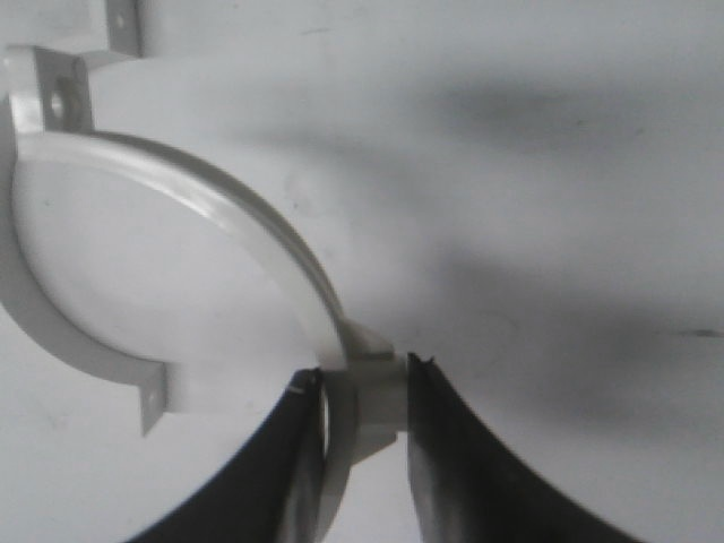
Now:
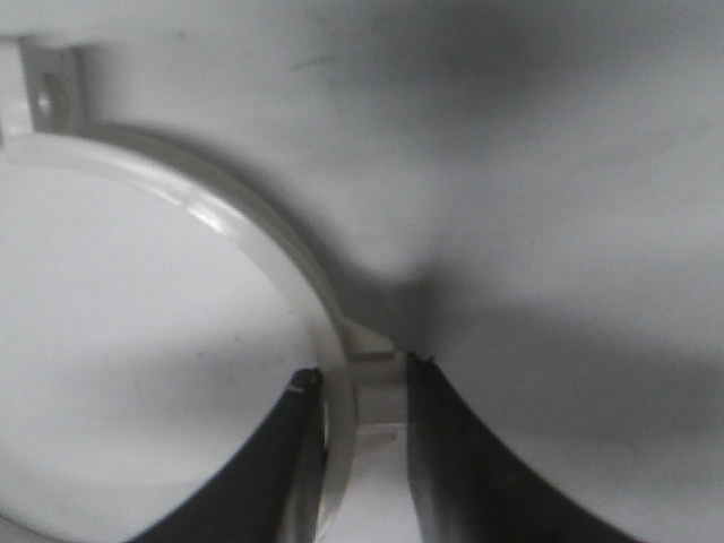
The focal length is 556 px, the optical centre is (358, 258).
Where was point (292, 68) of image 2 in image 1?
[305, 38]
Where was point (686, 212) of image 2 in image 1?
[552, 155]
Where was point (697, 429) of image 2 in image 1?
[558, 313]
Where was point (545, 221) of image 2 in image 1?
[460, 153]
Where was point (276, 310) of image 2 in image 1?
[279, 198]
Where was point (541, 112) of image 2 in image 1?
[460, 80]
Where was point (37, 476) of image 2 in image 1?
[105, 301]
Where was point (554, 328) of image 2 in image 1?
[462, 229]
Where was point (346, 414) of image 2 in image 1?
moved
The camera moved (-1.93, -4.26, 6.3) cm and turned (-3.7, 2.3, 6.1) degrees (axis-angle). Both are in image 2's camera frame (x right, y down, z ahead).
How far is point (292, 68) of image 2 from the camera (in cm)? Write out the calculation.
Match in image 1: (305, 38)
Lens distortion: small
With the camera's turn undone = (305, 38) rotated by (3.7, -2.3, -6.1) degrees = (255, 2)
Disparity in y = 2 - 68 = -66 px
Pixels from centre = 2 - 258 = -256 px
Depth = (focal length * move down - pixels from centre * move ahead) / disparity = (556 * (-4.26) - (-256) * 6.3) / (-66) = (-2368.56 - (-1612.8)) / (-66) = -755.76 / (-66) = 11.5 cm
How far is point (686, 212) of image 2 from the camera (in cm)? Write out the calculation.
Match in image 1: (552, 155)
Lens distortion: small
With the camera's turn undone = (552, 155) rotated by (3.7, -2.3, -6.1) degrees = (516, 100)
Disparity in x = 516 - 686 = -170 px
Pixels from centre = 516 - 358 = 158 px
Depth = (focal length * move right - pixels from centre * move ahead) / disparity = (556 * (-1.93) - 158 * 6.3) / (-170) = (-1073.08 - 995.4) / (-170) = -2068.48 / (-170) = 12.2 cm
